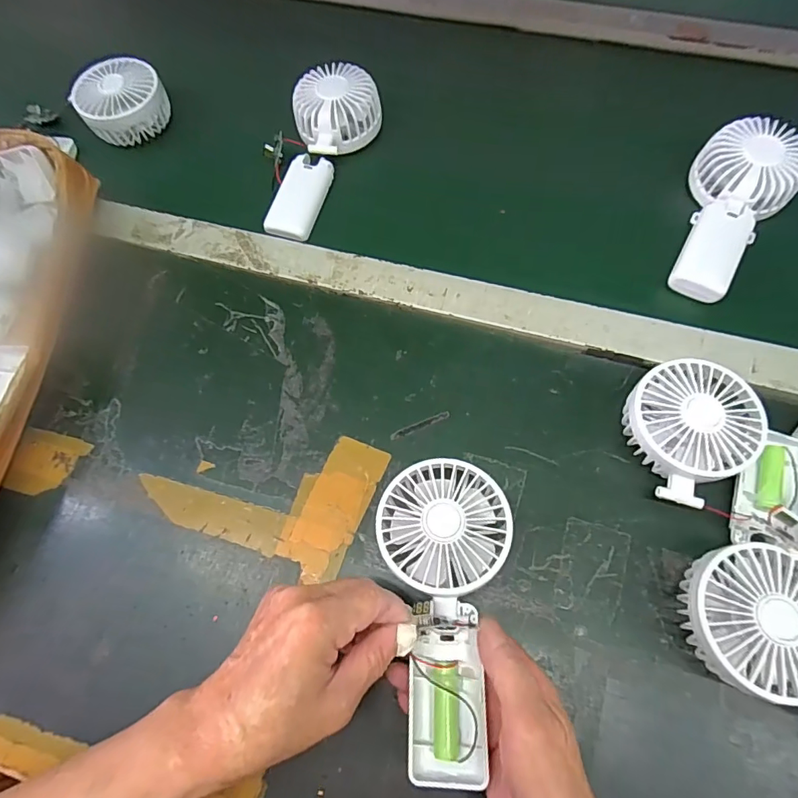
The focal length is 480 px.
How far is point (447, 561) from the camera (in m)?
0.286
